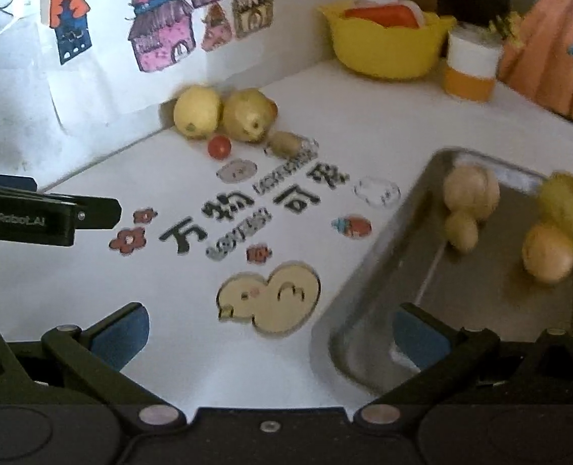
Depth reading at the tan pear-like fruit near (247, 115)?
0.36 m.

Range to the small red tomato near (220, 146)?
0.37 m.

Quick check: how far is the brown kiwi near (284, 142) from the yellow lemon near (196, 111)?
0.10 m.

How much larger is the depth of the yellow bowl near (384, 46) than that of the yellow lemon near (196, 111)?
0.09 m.

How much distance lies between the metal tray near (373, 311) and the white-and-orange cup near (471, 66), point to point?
0.40 m.

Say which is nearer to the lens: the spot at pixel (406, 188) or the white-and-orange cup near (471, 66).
The spot at pixel (406, 188).

